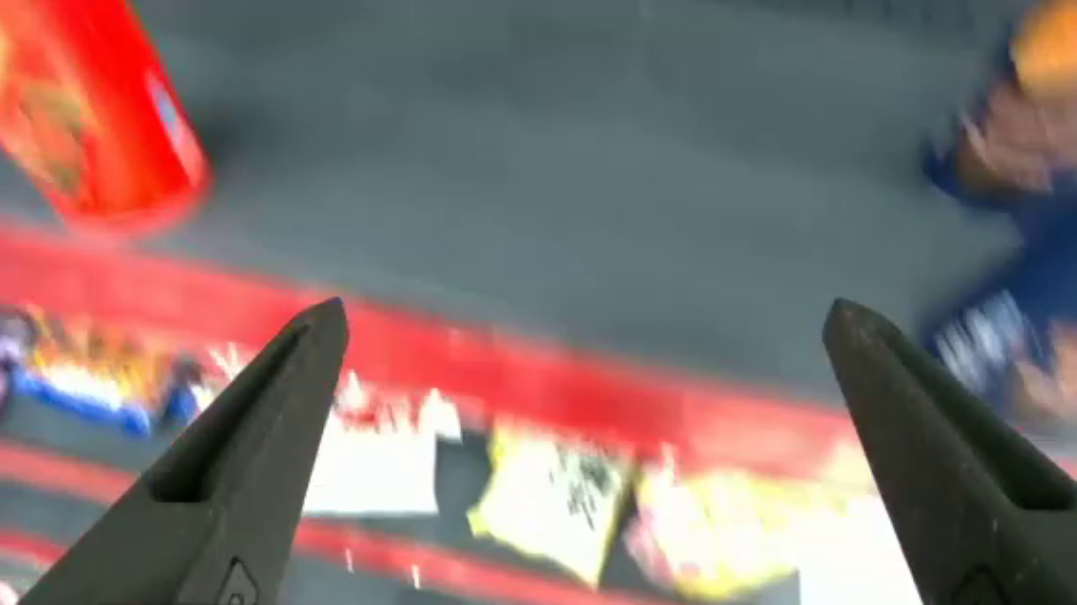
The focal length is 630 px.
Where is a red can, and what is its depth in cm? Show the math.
Position in the image: (48, 63)
Edge pixels: (1, 143), (151, 49)
Size in pixels = √((151 - 1)² + (143 - 49)²) = 177 px
Actual size ≈ 6.2 cm
Depth = focal length × actual size / size in pixels = 630 × 6.2 / 177 = 22.1 cm
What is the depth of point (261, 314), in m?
0.246
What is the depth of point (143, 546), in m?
0.069
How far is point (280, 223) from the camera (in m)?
0.266
